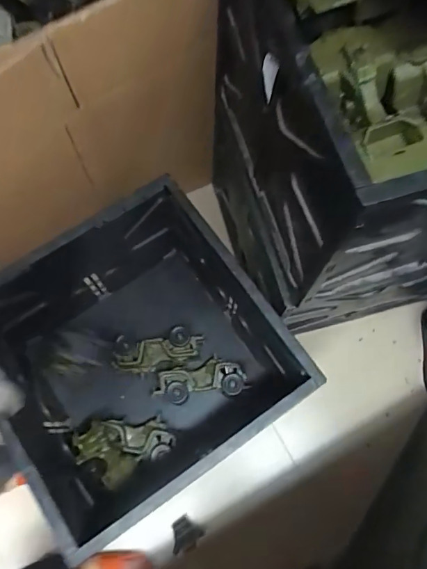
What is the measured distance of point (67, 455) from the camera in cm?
82.5

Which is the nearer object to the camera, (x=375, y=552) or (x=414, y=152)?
(x=414, y=152)

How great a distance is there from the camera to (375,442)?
3.073ft

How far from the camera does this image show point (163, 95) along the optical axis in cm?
71.8

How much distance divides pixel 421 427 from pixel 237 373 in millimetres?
415

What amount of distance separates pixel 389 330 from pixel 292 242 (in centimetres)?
51.9

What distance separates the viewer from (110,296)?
3.362ft

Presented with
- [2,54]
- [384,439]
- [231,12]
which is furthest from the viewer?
[384,439]

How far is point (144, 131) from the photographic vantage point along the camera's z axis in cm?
80.0

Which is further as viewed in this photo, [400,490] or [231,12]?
[400,490]

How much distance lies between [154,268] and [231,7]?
57.7 centimetres

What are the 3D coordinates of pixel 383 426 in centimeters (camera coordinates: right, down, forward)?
(36.3, 30.2, 94.9)

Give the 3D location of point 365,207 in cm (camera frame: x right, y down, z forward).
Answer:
(13.2, -6.7, 38.6)

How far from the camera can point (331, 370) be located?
1.012 metres

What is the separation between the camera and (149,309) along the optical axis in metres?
1.016

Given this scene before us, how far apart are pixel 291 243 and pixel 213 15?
329 millimetres

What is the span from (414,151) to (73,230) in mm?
531

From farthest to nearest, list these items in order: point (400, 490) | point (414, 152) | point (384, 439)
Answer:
point (384, 439) > point (400, 490) > point (414, 152)

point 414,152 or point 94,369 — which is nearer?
point 414,152

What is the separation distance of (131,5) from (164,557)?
0.933 meters

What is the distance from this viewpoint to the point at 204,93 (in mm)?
731

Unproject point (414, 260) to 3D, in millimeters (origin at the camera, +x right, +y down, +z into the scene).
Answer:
(298, -35, 656)

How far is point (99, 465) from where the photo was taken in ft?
2.513
